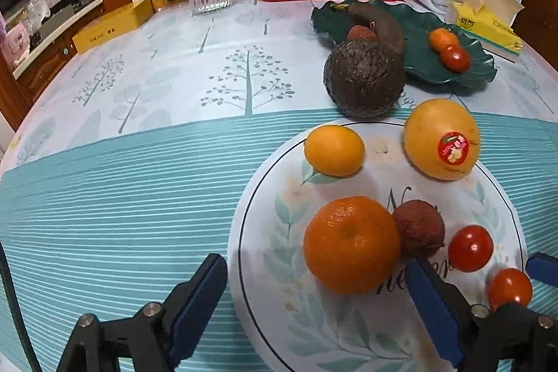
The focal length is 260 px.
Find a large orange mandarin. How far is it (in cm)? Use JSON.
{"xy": [352, 238], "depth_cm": 10.5}
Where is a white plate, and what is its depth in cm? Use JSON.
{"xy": [359, 355], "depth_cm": 10.8}
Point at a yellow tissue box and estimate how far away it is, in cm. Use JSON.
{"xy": [127, 17], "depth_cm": 32.1}
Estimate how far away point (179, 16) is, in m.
0.35
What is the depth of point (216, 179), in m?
0.16
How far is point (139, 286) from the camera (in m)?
0.12
